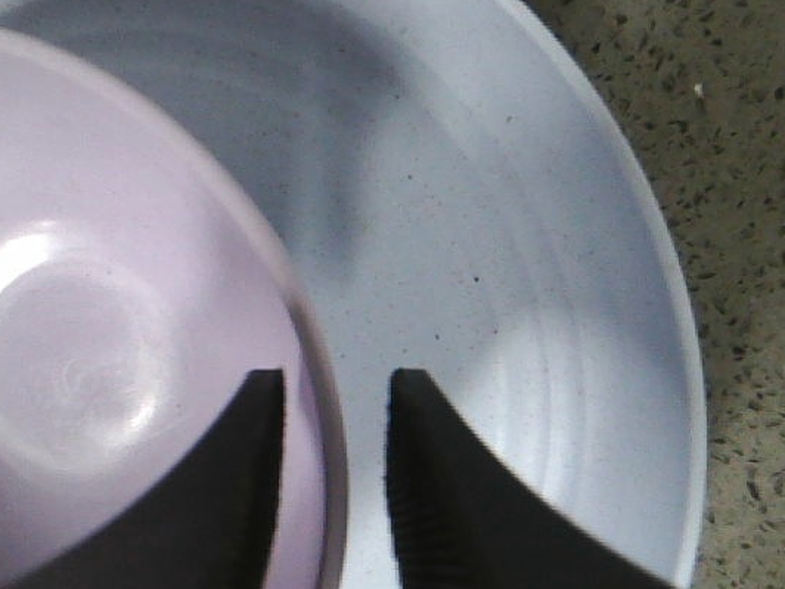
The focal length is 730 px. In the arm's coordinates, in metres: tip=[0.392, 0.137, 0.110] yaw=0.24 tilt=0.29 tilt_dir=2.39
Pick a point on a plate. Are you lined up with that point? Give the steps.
Plate: pixel (502, 236)
Going straight down, the gripper lands at: (339, 420)
Gap right in the image ≈ 0.027 m
Gap up in the image ≈ 0.027 m
Image right, in the arm's axes = (cos(yaw), sin(yaw)) = (cos(0.24), sin(0.24)) = (0.971, 0.238)
Image up, in the arm's axes = (-sin(yaw), cos(yaw)) = (-0.238, 0.971)
Move = gap right × image right + gap up × image up = 0.027 × (0.971, 0.238) + 0.027 × (-0.238, 0.971) = (0.020, 0.033) m
Goal = tip + move = (0.392, 0.137) + (0.020, 0.033) = (0.412, 0.170) m
Length of the move = √(0.020² + 0.033²) = 0.039 m
Lined up (within 0.02 m)? 0.039 ≥ 0.02, so no
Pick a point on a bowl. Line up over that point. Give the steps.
Bowl: pixel (61, 325)
Going straight down, the gripper lands at: (339, 420)
Gap right in the image ≈ -0.068 m
Gap up in the image ≈ 0.003 m
Image right, in the arm's axes = (cos(yaw), sin(yaw)) = (cos(0.24), sin(0.24)) = (0.971, 0.238)
Image up, in the arm's axes = (-sin(yaw), cos(yaw)) = (-0.238, 0.971)
Move = gap right × image right + gap up × image up = -0.068 × (0.971, 0.238) + 0.003 × (-0.238, 0.971) = (-0.067, -0.013) m
Goal = tip + move = (0.392, 0.137) + (-0.067, -0.013) = (0.325, 0.124) m
Length of the move = √((-0.067)² + (-0.013)²) = 0.068 m
Lined up already (within 0.02 m)? 0.068 ≥ 0.02, so no
